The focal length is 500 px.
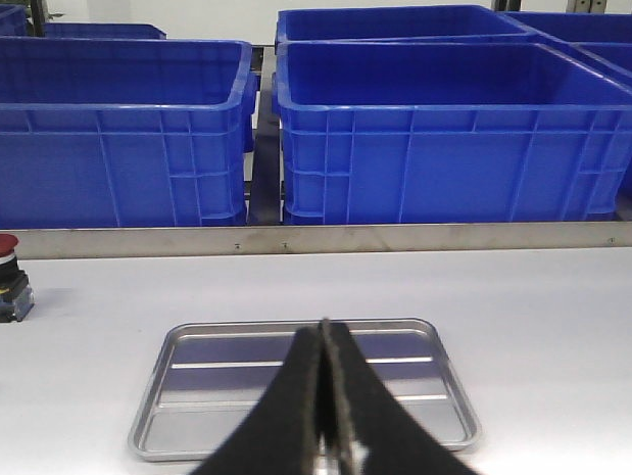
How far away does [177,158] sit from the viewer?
54.8 cm

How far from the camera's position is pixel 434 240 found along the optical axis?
610mm

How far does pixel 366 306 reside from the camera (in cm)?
50.2

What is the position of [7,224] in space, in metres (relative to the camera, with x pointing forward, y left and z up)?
(0.579, 0.353, 0.015)

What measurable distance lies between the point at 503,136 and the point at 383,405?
0.53 m

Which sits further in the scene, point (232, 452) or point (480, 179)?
point (480, 179)

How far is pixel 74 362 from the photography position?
421 millimetres

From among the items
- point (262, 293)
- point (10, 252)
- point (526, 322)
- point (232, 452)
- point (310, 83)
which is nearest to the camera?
point (232, 452)

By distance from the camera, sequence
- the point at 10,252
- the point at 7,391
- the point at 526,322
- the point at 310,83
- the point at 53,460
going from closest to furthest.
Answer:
the point at 53,460 → the point at 7,391 → the point at 10,252 → the point at 526,322 → the point at 310,83

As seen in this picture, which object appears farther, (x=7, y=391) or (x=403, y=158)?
(x=403, y=158)

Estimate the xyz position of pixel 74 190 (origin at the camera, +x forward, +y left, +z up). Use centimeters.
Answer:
(56.1, 26.9, 5.2)

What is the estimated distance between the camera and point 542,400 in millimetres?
388

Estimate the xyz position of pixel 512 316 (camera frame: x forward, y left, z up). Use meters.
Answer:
(0.490, -0.189, -0.075)

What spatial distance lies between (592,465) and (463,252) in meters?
0.30

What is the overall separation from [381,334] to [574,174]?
31.5 cm

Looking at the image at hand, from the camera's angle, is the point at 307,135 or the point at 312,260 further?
the point at 312,260

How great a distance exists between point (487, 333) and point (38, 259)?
49.5 centimetres

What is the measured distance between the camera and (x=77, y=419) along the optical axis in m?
0.36

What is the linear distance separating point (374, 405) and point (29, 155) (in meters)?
0.56

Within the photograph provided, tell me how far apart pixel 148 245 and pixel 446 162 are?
14.08 inches

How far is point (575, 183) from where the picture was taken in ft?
1.94

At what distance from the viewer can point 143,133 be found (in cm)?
52.6

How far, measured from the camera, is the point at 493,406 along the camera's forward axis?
383mm
